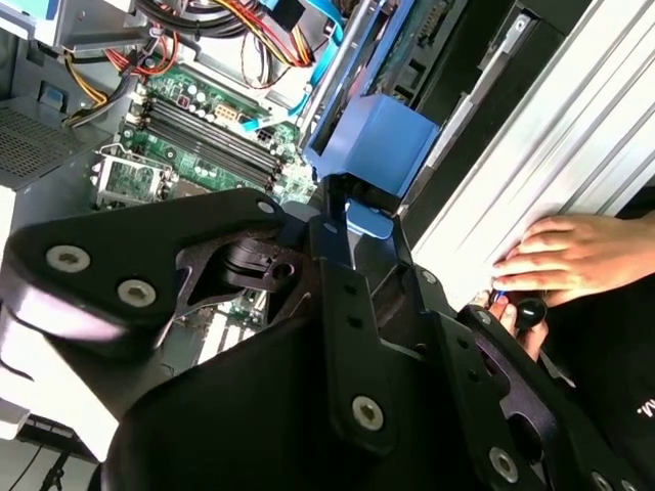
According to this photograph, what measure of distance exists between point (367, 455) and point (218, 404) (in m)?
0.024

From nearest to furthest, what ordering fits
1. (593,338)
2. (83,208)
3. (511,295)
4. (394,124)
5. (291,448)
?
(291,448)
(394,124)
(83,208)
(511,295)
(593,338)

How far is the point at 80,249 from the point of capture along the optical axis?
70 millimetres

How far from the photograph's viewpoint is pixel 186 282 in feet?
0.304

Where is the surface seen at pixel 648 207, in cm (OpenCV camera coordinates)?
(37.8, -4.3, 47.0)

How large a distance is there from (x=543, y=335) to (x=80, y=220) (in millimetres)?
515

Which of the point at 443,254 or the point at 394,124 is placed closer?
the point at 394,124

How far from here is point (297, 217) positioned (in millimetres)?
123

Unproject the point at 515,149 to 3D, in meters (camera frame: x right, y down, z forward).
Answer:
(0.201, -0.100, 0.427)

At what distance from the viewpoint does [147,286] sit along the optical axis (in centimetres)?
7.1

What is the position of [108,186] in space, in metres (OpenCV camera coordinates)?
(-0.227, -0.059, 0.420)

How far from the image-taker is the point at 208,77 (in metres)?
0.383

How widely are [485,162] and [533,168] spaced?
0.054 metres

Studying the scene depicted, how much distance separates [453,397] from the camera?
0.077m

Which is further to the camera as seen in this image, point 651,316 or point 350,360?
point 651,316

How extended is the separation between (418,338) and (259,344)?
0.146ft

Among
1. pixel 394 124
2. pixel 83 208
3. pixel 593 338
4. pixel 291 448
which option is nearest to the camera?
pixel 291 448

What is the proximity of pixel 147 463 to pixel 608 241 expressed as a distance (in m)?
0.513

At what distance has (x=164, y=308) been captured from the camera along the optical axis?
69 millimetres

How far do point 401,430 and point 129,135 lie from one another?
41.3 cm

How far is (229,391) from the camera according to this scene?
0.065m

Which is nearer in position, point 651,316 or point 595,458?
point 595,458

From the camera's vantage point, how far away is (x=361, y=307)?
89 millimetres
